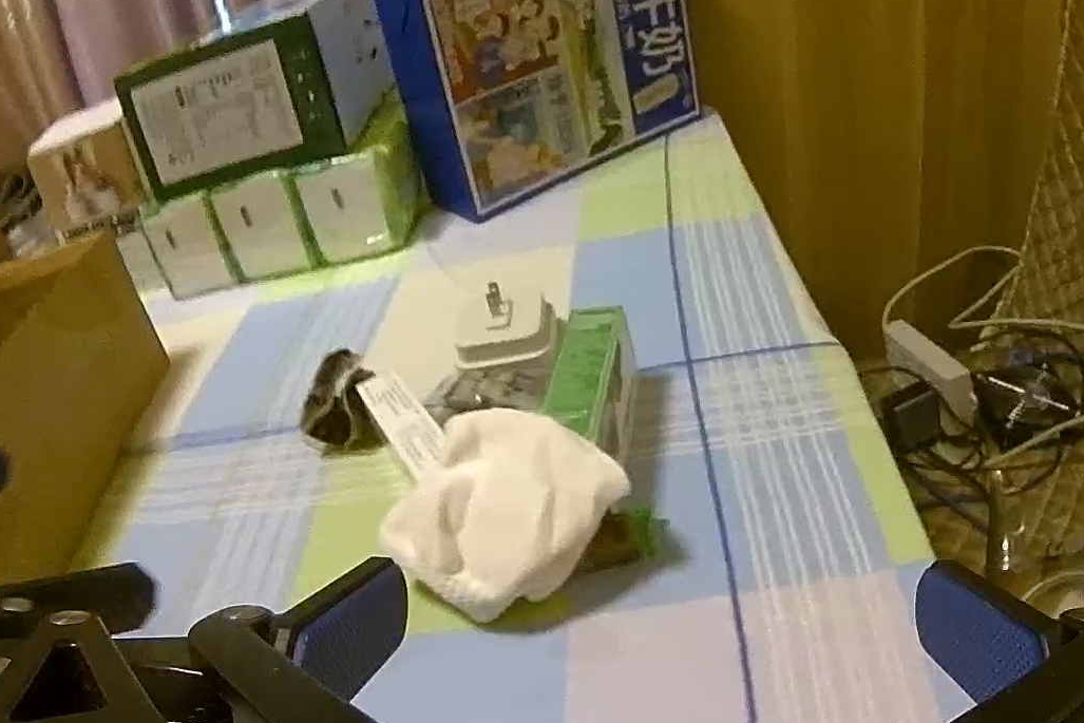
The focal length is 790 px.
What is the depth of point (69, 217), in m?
0.622
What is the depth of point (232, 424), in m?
0.496
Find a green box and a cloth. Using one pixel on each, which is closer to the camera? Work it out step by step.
Green box: pixel (284, 87), depth ≈ 56.1 cm
Cloth: pixel (490, 530), depth ≈ 32.8 cm
Depths: 32.8 < 56.1
Closer: cloth
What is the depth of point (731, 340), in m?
0.496
